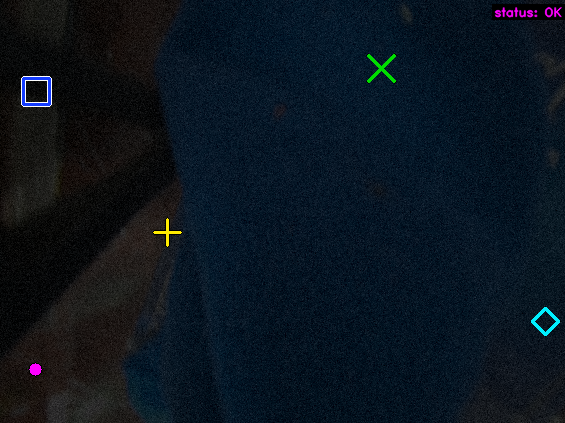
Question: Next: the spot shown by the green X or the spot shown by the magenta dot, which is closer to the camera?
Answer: spot shown by the green X

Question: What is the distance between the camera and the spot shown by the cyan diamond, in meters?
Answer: 0.074

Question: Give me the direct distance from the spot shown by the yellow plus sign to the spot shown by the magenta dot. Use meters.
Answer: 0.132

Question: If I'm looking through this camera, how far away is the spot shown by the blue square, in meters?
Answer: 0.055

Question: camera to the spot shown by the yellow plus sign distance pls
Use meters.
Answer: 0.116

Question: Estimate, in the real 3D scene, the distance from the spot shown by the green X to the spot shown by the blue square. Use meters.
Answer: 0.091

